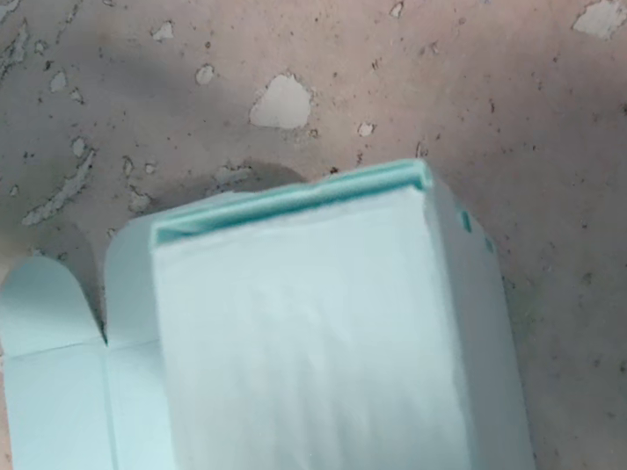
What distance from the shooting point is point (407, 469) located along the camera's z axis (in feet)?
0.233

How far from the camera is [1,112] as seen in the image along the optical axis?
0.258 meters

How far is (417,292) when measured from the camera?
0.240 feet

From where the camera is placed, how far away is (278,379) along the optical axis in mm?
77

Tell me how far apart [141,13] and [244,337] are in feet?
0.598

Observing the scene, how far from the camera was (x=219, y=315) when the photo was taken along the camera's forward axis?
8.0cm

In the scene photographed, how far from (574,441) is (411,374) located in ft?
0.357

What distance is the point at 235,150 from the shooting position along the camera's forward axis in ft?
0.688

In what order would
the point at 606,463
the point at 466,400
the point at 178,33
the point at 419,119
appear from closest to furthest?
the point at 466,400, the point at 606,463, the point at 419,119, the point at 178,33

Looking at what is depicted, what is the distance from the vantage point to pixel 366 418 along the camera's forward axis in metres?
0.073

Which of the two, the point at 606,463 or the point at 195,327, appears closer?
the point at 195,327

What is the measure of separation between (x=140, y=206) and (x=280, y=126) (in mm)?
60

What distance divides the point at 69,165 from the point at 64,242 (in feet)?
0.089

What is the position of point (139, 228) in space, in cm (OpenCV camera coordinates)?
(-5.9, -0.1, 22.3)

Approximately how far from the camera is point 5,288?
250 mm

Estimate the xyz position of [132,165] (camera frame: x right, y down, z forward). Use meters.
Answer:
(-0.062, -0.022, 0.228)

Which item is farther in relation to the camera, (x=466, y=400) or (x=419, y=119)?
(x=419, y=119)

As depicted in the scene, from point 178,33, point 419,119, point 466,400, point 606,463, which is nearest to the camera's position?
point 466,400

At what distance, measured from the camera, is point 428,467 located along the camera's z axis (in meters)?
0.070

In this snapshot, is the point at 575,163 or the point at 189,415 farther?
the point at 575,163

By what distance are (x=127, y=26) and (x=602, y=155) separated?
6.76 inches

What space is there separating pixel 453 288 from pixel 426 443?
1.9 cm

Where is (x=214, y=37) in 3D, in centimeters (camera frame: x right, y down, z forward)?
(-3.1, -6.3, 21.7)
